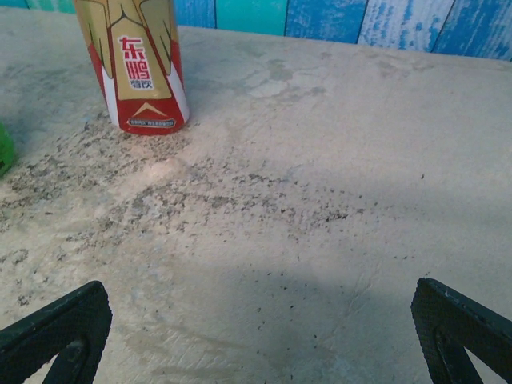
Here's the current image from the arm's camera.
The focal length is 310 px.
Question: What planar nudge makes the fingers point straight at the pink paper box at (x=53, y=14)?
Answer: not in this picture

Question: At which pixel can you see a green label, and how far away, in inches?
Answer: can't see any green label

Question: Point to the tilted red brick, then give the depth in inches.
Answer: not visible

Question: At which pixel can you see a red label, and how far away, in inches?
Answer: (x=139, y=76), 8.8 inches

